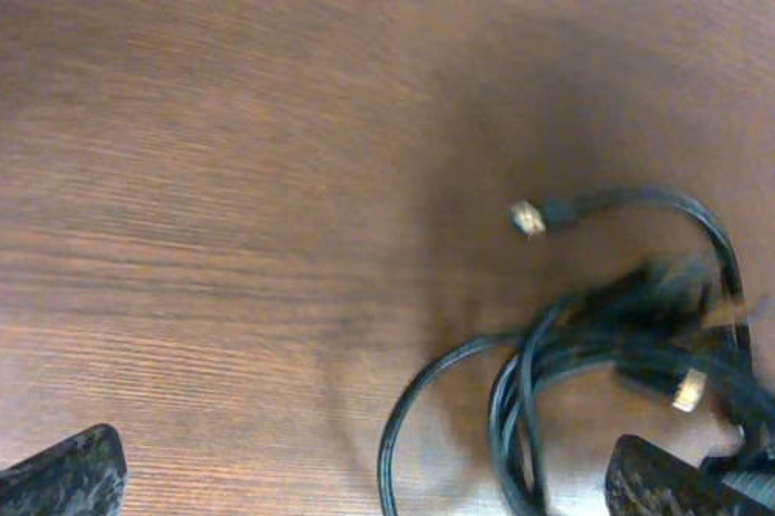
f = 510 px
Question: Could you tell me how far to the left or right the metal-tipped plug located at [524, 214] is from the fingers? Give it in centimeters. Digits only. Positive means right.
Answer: 7.2

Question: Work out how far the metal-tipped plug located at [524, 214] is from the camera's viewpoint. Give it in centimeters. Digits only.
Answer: 24.2

